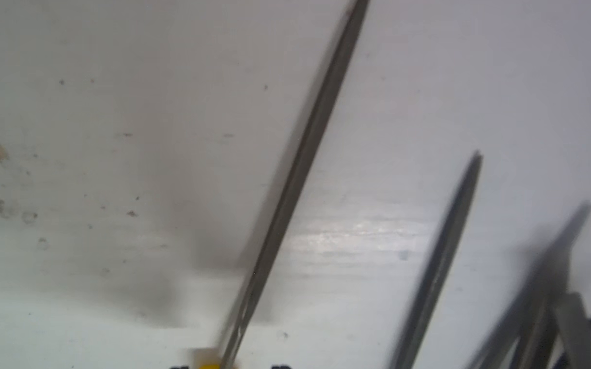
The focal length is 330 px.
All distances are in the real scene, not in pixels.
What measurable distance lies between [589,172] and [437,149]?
0.041 meters

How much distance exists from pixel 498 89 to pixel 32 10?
0.105m

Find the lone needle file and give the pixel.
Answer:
(296, 173)

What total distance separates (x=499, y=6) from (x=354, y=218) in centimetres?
5.3

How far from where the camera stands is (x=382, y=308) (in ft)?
0.359

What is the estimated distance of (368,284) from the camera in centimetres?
10.4

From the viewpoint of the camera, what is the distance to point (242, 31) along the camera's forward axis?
0.231 feet

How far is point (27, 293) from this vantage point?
3.33 inches

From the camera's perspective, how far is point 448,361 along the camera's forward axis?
0.125 metres

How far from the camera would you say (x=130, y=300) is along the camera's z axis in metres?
0.092

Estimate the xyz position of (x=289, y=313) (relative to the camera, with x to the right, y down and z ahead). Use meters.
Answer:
(-0.003, 0.039, 0.104)

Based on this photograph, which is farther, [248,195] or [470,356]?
[470,356]

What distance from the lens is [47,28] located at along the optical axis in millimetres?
62

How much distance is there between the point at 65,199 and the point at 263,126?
0.056 metres

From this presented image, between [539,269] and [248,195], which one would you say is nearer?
[248,195]

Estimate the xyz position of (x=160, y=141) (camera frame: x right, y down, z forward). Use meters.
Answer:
(-0.034, -0.010, 0.076)

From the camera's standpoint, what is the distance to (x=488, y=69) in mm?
84

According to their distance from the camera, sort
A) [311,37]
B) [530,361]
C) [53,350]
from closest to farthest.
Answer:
[311,37] < [53,350] < [530,361]
